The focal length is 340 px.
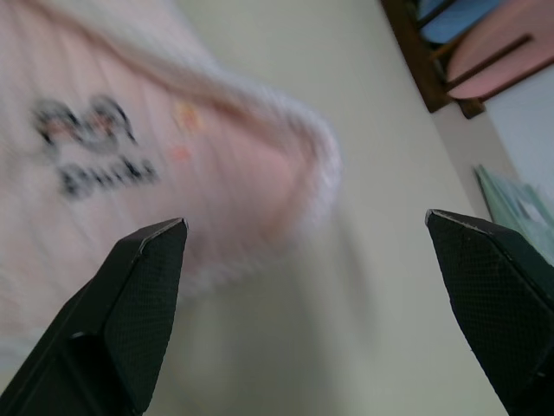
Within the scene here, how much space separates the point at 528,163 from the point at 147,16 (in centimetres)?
48.6

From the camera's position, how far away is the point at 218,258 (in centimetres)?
13.8

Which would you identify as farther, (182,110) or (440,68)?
(440,68)

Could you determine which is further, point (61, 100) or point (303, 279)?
point (303, 279)

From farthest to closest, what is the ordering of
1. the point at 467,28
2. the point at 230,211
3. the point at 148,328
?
the point at 467,28
the point at 230,211
the point at 148,328

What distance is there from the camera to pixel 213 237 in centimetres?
14.1

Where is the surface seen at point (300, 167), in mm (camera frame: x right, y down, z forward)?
(16, -22, 192)

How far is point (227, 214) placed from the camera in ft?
0.495

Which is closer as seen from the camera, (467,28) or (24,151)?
(24,151)

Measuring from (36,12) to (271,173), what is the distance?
117 mm

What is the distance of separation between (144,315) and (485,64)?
0.454m

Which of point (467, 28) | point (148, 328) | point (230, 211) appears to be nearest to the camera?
point (148, 328)

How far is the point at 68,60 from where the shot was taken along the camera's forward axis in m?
0.131

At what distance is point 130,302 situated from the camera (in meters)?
0.065

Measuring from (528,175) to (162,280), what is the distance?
518 mm

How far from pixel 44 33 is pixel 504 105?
1.671 ft

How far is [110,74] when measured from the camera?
0.141 m

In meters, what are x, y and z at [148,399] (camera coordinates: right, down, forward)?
(-0.025, 0.039, 0.069)

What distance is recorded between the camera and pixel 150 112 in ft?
0.482

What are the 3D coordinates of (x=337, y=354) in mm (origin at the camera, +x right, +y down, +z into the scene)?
(30, 69, 160)

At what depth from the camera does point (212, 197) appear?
15.0cm

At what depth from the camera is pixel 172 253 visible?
0.294 feet
